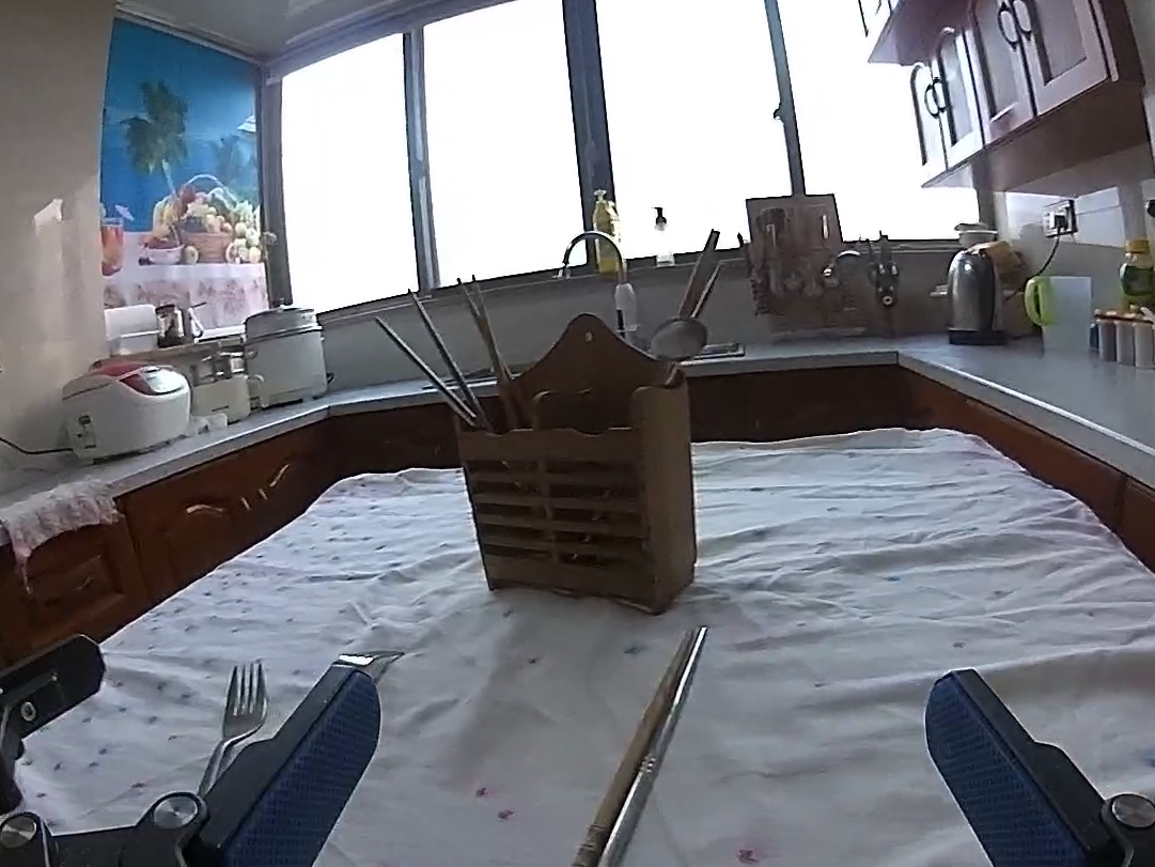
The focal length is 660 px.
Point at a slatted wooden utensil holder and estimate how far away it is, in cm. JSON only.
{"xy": [583, 501], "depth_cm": 41.5}
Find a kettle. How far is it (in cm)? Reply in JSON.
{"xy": [976, 294], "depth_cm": 135.0}
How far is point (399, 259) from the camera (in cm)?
223.8
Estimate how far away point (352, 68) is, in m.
2.051
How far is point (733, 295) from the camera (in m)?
1.971
